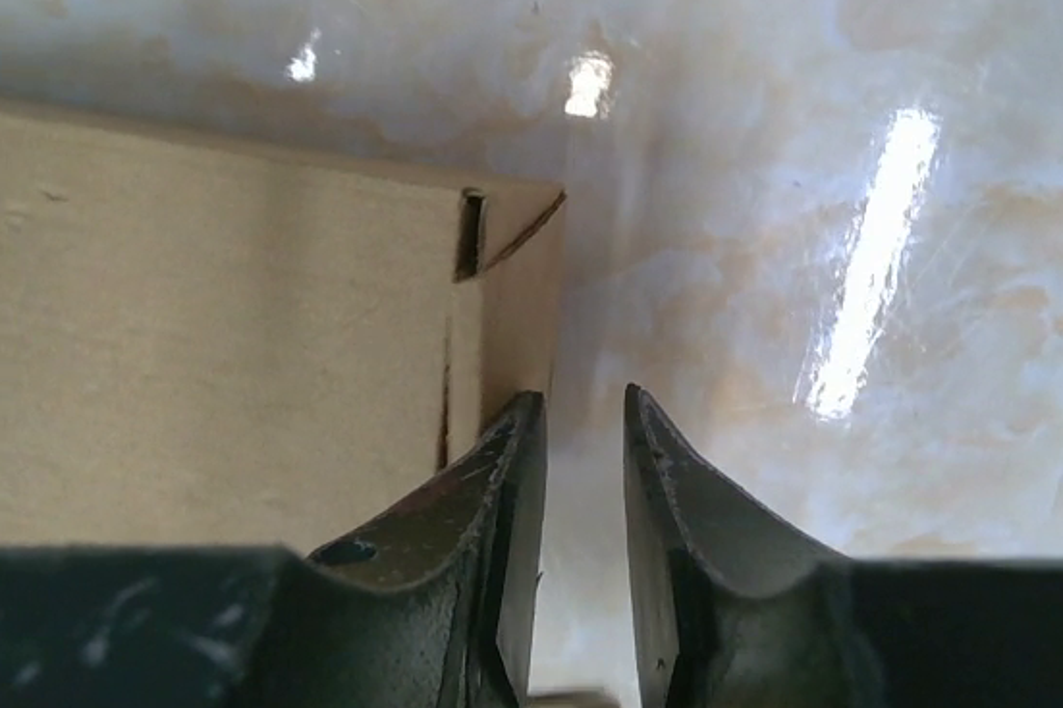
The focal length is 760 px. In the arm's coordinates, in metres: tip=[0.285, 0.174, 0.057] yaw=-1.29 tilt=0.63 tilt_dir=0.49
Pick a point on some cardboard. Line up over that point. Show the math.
Cardboard: at (249, 336)
Where the gripper would land: (613, 339)
Gap right in the picture: about -0.061 m
Gap up in the picture: about 0.015 m
Picture right, in the arm's axes = (cos(yaw), sin(yaw)) = (cos(-1.29), sin(-1.29)) = (0.277, -0.961)
Picture up, in the arm's axes = (-sin(yaw), cos(yaw)) = (0.961, 0.277)
Move = gap right * picture right + gap up * picture up = -0.061 * (0.277, -0.961) + 0.015 * (0.961, 0.277) = (-0.002, 0.063) m
New position = tip + move = (0.285, 0.174) + (-0.002, 0.063) = (0.283, 0.237) m
Length of the move = sqrt((-0.002)^2 + 0.063^2) = 0.063 m
Lined up already (within 0.02 m)? 0.063 >= 0.02, so no
